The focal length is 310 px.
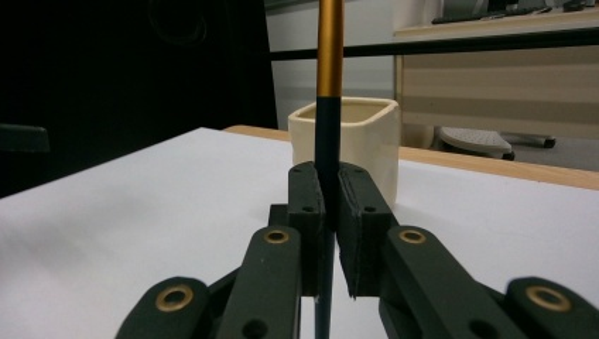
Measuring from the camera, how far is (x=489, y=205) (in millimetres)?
297

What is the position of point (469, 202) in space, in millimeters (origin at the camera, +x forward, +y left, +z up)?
(306, -171, -34)

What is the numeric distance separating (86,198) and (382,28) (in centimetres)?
129.1

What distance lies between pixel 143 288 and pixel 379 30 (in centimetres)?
137.9

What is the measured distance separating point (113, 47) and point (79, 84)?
203mm

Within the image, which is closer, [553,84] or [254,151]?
[254,151]

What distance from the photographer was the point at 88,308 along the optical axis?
0.774ft

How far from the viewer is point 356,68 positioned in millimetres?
1499

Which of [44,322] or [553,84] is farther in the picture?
[553,84]

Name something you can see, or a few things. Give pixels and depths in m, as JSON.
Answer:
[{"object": "worktop", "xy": [143, 205], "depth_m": 0.383}, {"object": "cup", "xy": [368, 141], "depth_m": 0.234}, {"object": "brush", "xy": [328, 106], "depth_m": 0.086}]

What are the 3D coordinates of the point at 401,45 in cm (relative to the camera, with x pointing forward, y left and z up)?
(104.5, -35.2, 42.1)

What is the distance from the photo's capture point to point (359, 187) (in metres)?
0.079

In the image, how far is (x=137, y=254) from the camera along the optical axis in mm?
290

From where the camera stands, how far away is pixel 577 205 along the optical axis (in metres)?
0.281

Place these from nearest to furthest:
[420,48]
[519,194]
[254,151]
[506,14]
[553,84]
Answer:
[519,194], [254,151], [420,48], [553,84], [506,14]

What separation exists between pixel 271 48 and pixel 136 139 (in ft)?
2.875

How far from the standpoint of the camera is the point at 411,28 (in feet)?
4.239

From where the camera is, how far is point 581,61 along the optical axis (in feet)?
3.355
